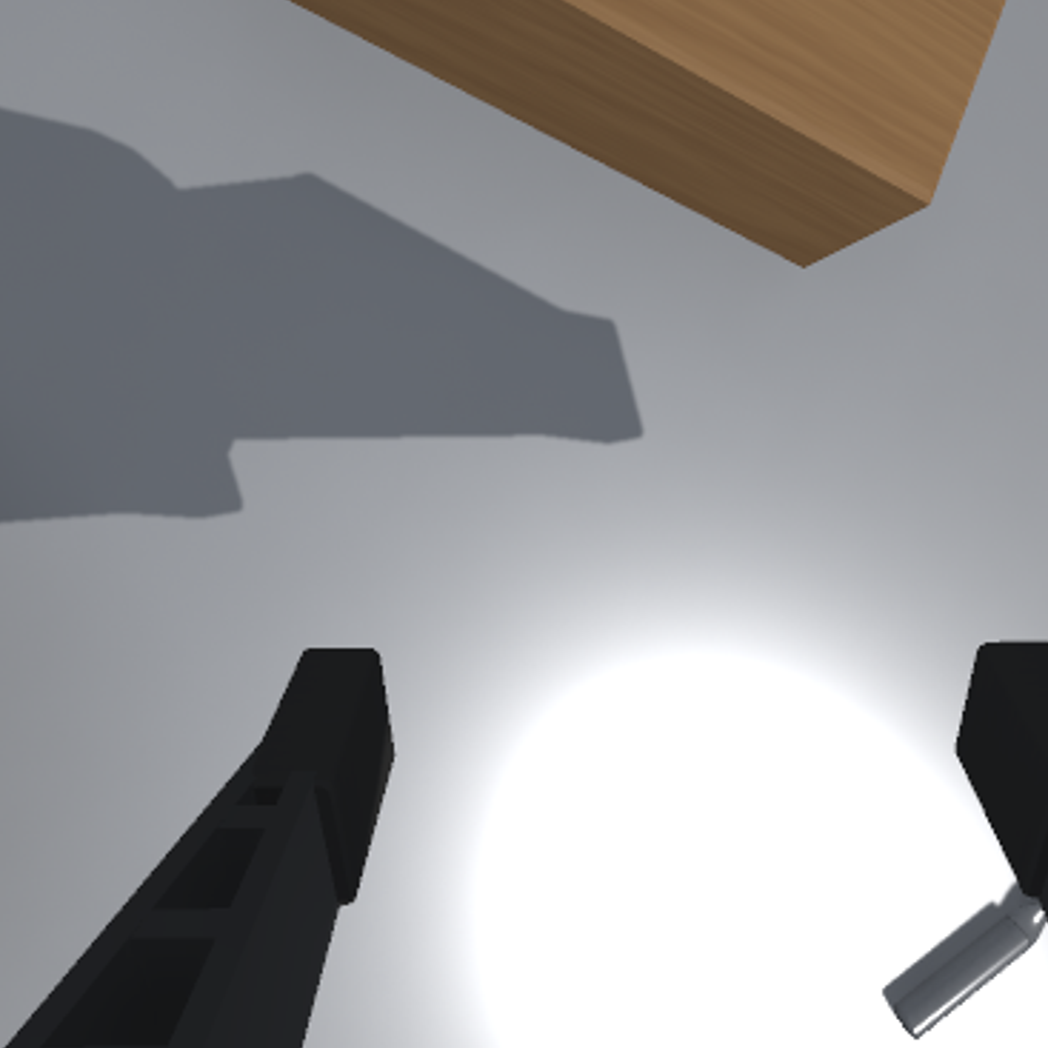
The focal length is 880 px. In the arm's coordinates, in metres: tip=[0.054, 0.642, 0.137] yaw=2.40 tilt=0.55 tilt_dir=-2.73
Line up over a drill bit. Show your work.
Drill bit: at (969, 969)
Spot straight below the gripper: (572, 623)
Offset right in the picture ≈ 0.091 m
Offset up in the picture ≈ -0.081 m
Picture right, in the arm's axes = (cos(yaw), sin(yaw)) = (cos(2.40), sin(2.40)) = (-0.737, 0.675)
Picture up, in the arm's axes = (-sin(yaw), cos(yaw)) = (-0.675, -0.737)
Move = offset right × picture right + offset up × picture up = 0.091 × (-0.737, 0.675) + (-0.081) × (-0.675, -0.737) = (-0.012, 0.121) m
Goal = tip + move = (0.054, 0.642) + (-0.012, 0.121) = (0.042, 0.763) m
Distance to move = √((-0.012)² + 0.121²) = 0.122 m
Already lined up (within 0.02 m)? 0.122 ≥ 0.02, so no
